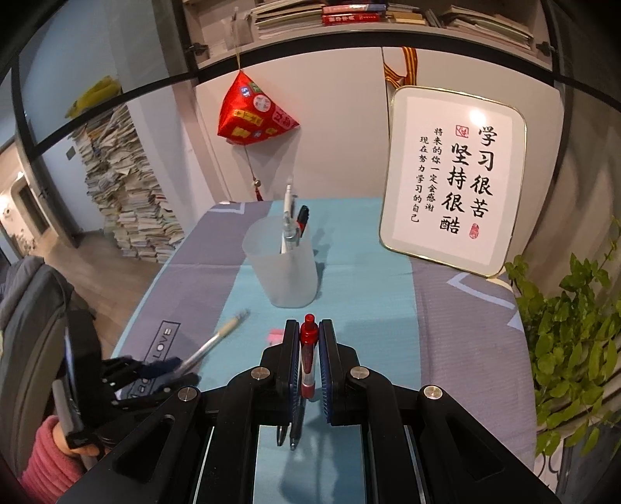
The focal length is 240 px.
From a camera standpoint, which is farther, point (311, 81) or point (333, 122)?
point (333, 122)

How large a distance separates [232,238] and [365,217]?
23.9cm

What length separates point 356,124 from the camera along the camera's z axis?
51.0 centimetres

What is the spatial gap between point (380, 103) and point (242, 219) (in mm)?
419

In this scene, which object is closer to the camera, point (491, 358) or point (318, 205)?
point (491, 358)

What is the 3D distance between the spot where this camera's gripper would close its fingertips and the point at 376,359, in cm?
13.9

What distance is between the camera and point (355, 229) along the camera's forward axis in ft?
1.25

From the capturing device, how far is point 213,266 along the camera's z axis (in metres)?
0.37

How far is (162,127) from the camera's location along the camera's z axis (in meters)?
0.54

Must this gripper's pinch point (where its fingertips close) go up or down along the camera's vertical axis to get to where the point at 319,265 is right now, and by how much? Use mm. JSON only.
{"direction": "up", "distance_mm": 35}

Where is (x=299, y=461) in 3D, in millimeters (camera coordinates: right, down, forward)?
(-9, 183, 167)

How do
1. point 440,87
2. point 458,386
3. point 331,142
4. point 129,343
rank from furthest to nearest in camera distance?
point 331,142, point 440,87, point 129,343, point 458,386

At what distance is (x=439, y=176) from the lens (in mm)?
262

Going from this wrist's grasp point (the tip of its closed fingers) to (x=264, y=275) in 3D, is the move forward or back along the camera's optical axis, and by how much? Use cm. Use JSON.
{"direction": "forward", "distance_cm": 12.7}

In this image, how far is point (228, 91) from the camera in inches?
17.46

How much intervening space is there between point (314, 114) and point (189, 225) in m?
0.61

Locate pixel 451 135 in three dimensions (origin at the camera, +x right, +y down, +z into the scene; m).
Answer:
(0.183, -0.166, 0.233)

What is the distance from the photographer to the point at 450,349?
218mm

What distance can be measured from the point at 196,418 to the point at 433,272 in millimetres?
314

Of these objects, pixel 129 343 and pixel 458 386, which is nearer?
pixel 458 386

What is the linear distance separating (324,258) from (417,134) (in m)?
0.22

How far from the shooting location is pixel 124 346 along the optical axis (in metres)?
0.28

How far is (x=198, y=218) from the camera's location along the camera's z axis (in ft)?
2.62

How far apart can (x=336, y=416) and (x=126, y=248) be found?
1814 mm

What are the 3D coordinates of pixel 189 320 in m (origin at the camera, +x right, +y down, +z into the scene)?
(-0.169, 0.079, 0.303)

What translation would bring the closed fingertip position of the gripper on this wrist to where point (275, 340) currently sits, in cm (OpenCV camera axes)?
(-3.8, 4.8, 12.6)

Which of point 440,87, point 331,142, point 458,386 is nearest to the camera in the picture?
point 458,386
